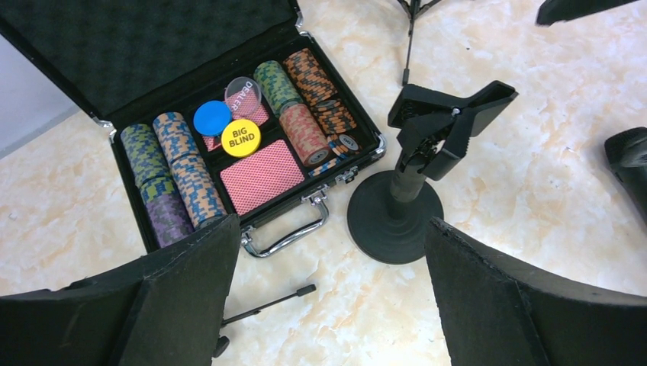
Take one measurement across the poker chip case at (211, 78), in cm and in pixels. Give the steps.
Real size ≈ 29.6 cm
Opposite edges: (111, 145), (301, 19)
Size in the image = √((301 - 111)² + (145 - 19)²) = 228 px
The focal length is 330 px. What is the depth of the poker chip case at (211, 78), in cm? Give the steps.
Depth = focal length · real size / size in the image = 330 · 29.6 / 228 = 42.8 cm
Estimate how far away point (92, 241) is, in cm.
41.9
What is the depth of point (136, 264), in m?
0.09
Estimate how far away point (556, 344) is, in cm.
6.1
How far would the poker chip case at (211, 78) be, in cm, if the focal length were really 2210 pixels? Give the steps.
Depth = focal length · real size / size in the image = 2210 · 29.6 / 228 = 286.9 cm
